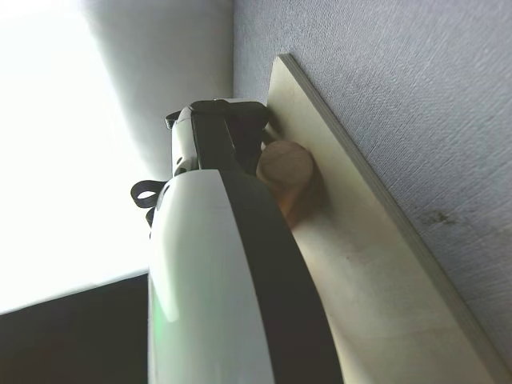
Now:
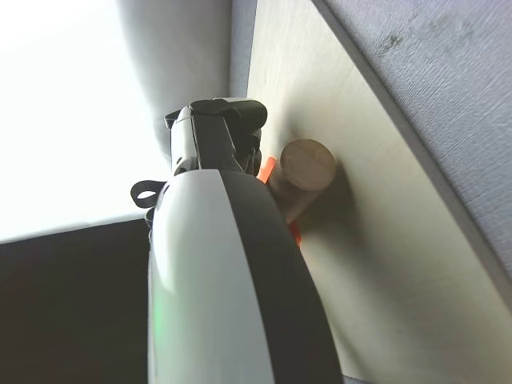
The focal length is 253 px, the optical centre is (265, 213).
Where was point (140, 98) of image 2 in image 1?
[144, 171]
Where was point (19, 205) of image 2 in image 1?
[26, 276]
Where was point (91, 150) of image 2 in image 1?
[96, 220]
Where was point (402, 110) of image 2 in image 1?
[454, 287]
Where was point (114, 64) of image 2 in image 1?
[115, 145]
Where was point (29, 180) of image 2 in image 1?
[35, 254]
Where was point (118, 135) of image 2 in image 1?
[123, 204]
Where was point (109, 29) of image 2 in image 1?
[109, 116]
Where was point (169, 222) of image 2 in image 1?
on the gripper
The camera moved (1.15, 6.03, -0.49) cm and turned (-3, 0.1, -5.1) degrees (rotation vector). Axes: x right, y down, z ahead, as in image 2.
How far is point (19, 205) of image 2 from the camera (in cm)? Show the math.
Same point in image 1: (26, 276)
Lens distortion: too large to triangulate
Estimated depth: about 39.6 cm
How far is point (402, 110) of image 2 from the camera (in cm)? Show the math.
Same point in image 1: (454, 287)
Lens distortion: too large to triangulate
Estimated depth: about 8.5 cm
